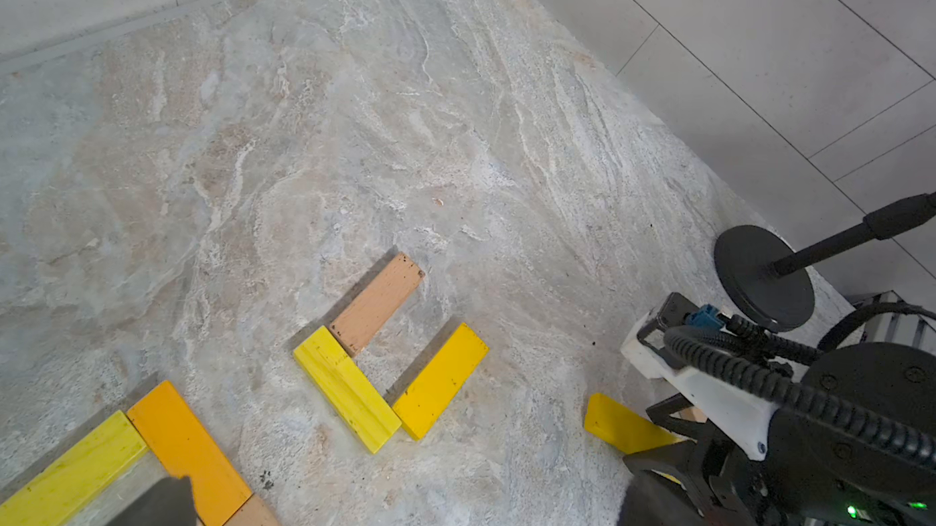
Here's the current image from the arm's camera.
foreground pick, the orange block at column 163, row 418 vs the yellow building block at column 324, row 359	orange block
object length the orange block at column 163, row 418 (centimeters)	9
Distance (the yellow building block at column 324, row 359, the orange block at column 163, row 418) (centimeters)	11
